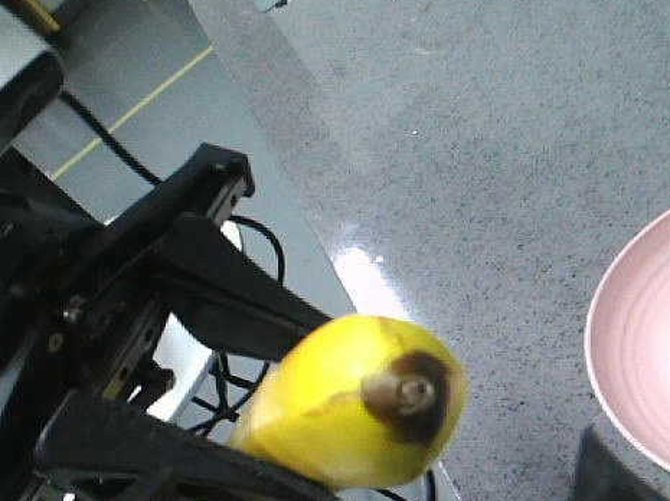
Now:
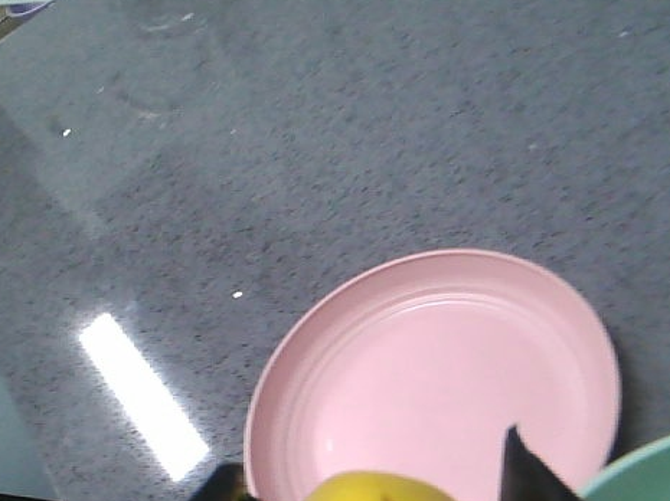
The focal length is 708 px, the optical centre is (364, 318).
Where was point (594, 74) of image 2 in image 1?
out of view
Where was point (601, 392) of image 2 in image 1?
out of view
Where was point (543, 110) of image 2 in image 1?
out of view
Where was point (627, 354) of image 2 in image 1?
out of view
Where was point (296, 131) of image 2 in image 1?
[625, 45]
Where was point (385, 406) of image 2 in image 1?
out of view
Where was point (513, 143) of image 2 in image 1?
out of view
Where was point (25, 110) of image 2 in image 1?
[343, 41]
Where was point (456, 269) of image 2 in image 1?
out of view
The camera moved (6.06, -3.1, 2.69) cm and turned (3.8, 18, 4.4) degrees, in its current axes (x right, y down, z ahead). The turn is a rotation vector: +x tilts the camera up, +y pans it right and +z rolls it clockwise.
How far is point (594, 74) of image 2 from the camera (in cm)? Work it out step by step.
Match in image 1: out of view, so can't triangulate
Depth ≈ 51.1 cm
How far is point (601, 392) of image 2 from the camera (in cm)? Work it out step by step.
Match in image 1: out of view, so can't triangulate
Depth ≈ 34.1 cm
